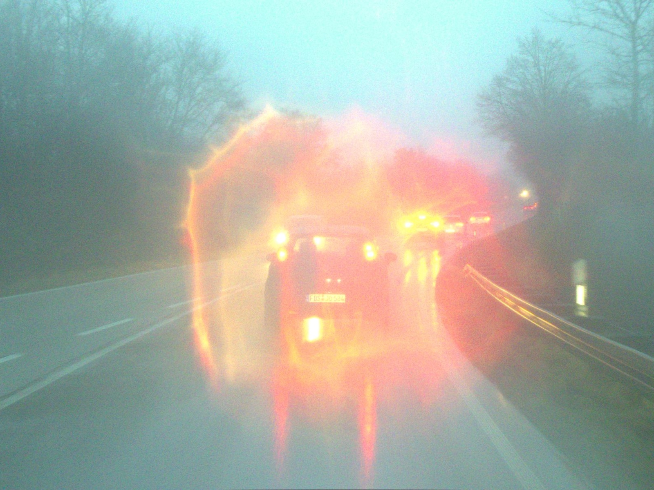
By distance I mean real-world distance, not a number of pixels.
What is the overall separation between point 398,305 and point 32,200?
2848 cm

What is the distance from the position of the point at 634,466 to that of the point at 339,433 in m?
8.70

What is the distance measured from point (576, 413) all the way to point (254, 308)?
7.09 m

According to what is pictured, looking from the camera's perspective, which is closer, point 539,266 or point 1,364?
point 539,266

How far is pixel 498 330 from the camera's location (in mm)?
19128

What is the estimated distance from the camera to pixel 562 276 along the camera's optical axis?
13234mm

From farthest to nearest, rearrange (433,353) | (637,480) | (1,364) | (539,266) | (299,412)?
(299,412) > (433,353) > (1,364) > (539,266) > (637,480)

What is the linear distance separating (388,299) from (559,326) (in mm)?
4296

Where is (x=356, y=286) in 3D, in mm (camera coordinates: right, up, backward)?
(362, -517, -17342)

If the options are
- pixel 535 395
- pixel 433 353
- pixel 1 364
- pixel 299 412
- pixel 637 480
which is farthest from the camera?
pixel 299 412

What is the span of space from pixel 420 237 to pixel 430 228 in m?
0.65

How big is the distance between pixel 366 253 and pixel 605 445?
8.30m

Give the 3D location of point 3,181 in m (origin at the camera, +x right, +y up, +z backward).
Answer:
(-9.22, 1.80, -39.91)

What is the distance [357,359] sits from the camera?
1719cm

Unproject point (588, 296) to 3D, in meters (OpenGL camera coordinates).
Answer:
(2.46, -0.48, -13.19)

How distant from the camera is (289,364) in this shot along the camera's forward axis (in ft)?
56.9

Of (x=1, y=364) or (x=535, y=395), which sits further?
(x=1, y=364)

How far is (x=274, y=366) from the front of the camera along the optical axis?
56.5ft

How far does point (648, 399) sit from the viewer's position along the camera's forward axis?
11.3 m

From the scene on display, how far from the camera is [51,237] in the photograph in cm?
4413

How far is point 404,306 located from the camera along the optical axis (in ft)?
56.3

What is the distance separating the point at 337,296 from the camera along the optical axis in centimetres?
1731

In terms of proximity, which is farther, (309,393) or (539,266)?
(309,393)
